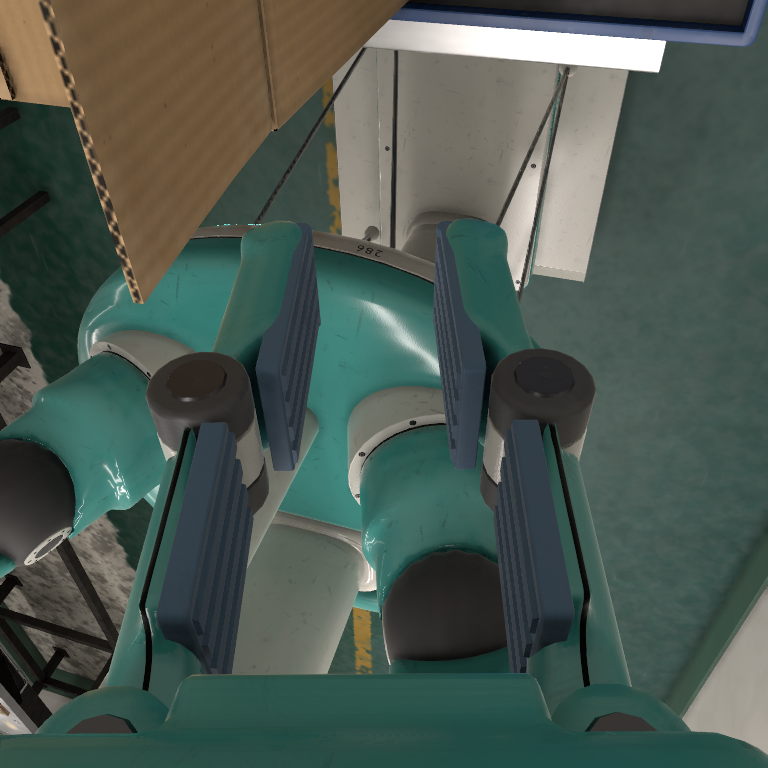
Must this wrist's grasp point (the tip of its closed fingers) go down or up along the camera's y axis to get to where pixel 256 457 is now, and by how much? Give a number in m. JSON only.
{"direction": "down", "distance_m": 0.024}

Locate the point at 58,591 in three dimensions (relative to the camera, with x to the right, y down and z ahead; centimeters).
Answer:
(-167.3, 106.7, 365.3)

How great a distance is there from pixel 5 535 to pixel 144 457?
0.404 ft

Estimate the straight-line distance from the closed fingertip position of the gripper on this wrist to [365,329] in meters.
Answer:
0.453

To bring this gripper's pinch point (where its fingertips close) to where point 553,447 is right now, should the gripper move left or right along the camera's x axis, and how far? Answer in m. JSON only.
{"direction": "right", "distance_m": 0.024}

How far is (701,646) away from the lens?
2261 mm

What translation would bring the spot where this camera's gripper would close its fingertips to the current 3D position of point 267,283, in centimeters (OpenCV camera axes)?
(-1.8, -0.4, -1.4)

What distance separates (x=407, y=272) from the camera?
1.939 ft

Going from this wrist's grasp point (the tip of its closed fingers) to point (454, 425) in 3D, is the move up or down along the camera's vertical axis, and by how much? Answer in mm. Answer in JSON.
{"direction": "down", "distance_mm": 20}

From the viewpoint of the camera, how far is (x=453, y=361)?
11.2 cm

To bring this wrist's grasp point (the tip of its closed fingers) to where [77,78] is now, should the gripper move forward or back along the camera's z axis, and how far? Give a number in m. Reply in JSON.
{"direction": "forward", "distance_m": 0.043}

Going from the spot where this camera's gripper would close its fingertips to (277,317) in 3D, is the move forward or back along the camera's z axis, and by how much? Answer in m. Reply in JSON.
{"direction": "back", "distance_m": 0.020}

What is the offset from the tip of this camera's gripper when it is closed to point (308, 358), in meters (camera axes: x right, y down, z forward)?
(-0.013, 0.008, 0.001)

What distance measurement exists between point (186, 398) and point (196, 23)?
18.8 centimetres

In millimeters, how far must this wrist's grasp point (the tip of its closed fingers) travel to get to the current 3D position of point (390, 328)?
446

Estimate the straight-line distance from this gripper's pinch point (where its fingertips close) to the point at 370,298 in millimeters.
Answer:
444

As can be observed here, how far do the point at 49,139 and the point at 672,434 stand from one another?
1701 millimetres

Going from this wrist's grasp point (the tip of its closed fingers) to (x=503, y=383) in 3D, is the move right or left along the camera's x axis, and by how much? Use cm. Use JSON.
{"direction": "right", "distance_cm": 1.9}

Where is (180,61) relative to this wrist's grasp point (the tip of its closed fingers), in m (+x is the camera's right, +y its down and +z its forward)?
(-0.064, -0.091, 0.094)

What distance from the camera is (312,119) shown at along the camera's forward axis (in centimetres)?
150.0
